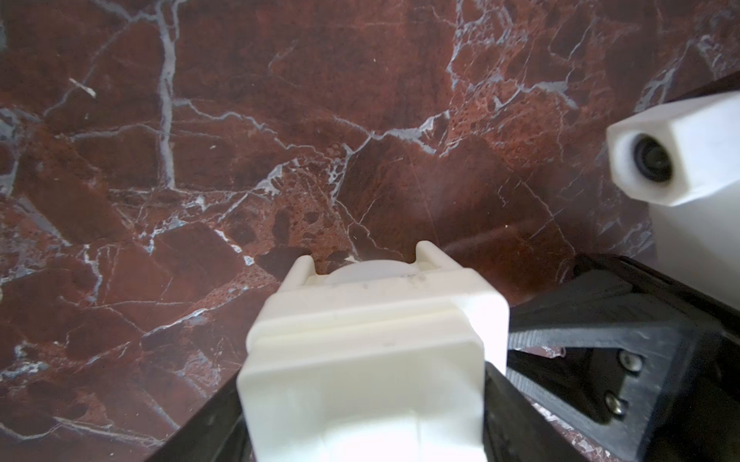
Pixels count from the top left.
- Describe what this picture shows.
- A close-up view from a gripper-mounted camera shows a blocky white plastic part and black gripper pieces over a reddish-brown marble surface with pale veins.
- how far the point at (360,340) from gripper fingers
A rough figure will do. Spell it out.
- twenty-four millimetres
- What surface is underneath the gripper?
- The gripper is above a reddish-brown marble surface with pale veins.
